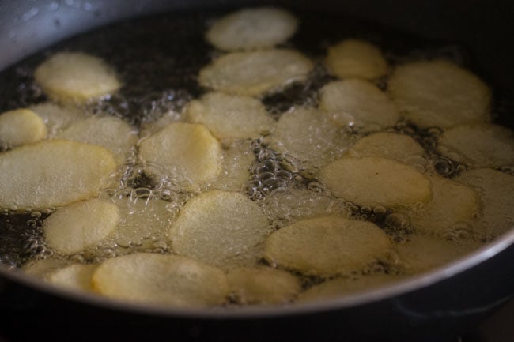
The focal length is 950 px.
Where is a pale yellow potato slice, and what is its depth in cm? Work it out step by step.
Location: (160, 279)
Endpoints: (94, 275), (227, 286)
Size in pixels = √((227 − 94)² + (286 − 275)²) = 133 px
Actual size ≈ 5.8 cm
Distance from the camera = focal length × actual size / size in pixels = 950 × 5.8 / 133 = 41.4 cm
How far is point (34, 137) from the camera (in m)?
0.51
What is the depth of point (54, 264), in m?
0.44
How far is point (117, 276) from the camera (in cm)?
41.2
